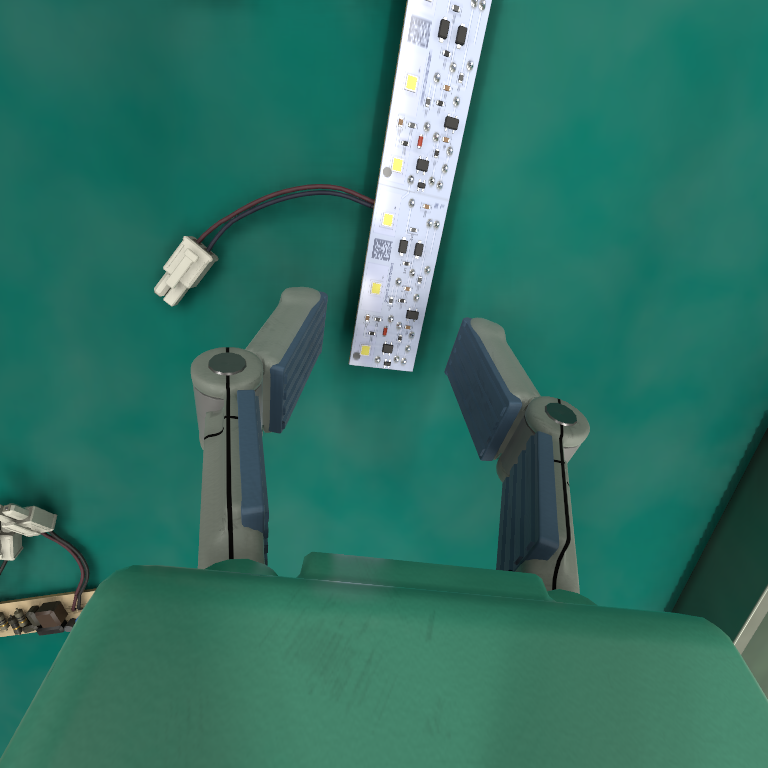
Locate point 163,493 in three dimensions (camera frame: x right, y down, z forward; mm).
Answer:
(-96, 48, 176)

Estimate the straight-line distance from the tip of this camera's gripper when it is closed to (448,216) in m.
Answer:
0.058

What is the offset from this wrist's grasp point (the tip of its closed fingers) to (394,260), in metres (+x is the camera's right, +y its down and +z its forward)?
(0.002, -0.032, 0.013)

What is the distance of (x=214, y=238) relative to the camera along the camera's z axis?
14.0 cm

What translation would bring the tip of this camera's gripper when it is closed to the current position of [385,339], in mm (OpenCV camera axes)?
(-1, -6, 22)

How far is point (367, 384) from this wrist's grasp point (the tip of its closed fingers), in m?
0.041

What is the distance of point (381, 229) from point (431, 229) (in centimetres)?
1.8

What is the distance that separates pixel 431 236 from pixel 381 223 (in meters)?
0.018

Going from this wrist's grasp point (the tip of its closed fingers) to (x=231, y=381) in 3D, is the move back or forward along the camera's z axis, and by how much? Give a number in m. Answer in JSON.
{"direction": "back", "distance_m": 0.042}

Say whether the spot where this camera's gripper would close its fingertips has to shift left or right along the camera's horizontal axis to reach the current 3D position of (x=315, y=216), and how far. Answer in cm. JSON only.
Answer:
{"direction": "left", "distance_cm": 2.6}

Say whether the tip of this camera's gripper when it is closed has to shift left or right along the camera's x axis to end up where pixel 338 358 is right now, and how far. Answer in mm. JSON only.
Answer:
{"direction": "left", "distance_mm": 20}

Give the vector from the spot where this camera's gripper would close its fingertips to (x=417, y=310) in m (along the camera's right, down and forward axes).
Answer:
(0.010, -0.017, 0.021)

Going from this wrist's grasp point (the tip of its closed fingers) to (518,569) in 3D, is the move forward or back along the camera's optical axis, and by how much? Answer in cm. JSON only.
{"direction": "back", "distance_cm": 5.1}

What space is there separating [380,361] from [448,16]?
0.107 meters

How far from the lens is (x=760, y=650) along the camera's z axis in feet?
0.623

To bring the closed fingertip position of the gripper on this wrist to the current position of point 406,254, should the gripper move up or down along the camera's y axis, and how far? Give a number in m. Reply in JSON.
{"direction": "up", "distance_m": 0.035}

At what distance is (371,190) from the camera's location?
0.142 m

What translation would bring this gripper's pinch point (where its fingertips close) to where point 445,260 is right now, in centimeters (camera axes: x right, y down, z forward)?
(2.1, -3.6, 2.5)

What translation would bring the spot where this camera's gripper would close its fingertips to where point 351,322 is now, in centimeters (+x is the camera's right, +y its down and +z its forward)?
(-1.5, -1.4, 3.0)

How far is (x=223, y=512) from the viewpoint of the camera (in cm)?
6.6
